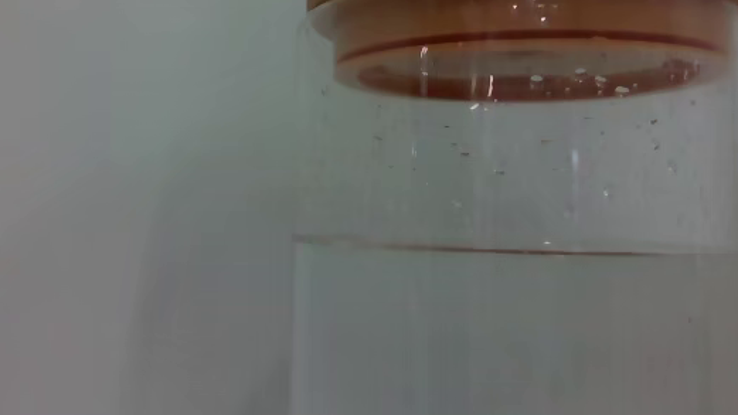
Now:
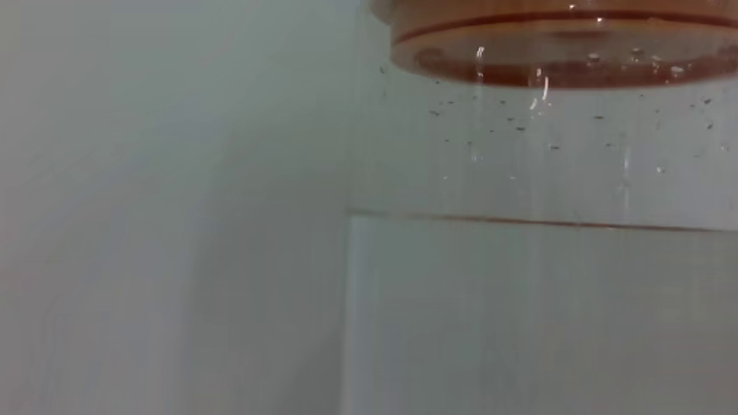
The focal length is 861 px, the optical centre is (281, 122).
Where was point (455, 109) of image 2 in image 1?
[399, 132]
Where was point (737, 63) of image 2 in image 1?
[682, 78]
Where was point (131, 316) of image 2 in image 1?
[72, 348]
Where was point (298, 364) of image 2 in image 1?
[247, 392]
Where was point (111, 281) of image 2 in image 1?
[50, 312]
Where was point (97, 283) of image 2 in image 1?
[35, 316]
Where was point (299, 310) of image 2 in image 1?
[248, 336]
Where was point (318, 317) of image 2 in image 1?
[267, 343]
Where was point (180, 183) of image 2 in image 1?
[121, 207]
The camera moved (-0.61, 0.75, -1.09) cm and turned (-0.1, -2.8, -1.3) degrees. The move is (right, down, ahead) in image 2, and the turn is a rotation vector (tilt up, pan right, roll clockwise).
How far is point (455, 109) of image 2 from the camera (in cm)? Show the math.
In image 1: (399, 132)
Lens distortion: small
With the camera's turn undone = (399, 132) rotated by (0.1, 2.8, 1.3) degrees = (442, 134)
Disparity in y = 134 - 109 = 25 px
Pixels from centre = 134 - 122 = 12 px
Depth = (focal length * move down - pixels from centre * move ahead) / disparity = (861 * 0.75 - 12 * (-1.09)) / 25 = (645.75 - (-13.08)) / 25 = 658.83 / 25 = 26.4 cm
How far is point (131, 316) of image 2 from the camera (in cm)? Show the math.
In image 1: (72, 348)
Lens distortion: small
With the camera's turn undone = (72, 348) rotated by (0.1, 2.8, 1.3) degrees = (111, 340)
Disparity in y = 340 - 316 = 24 px
Pixels from centre = 340 - 122 = 218 px
Depth = (focal length * move down - pixels from centre * move ahead) / disparity = (861 * 0.75 - 218 * (-1.09)) / 24 = (645.75 - (-237.62)) / 24 = 883.37 / 24 = 36.8 cm
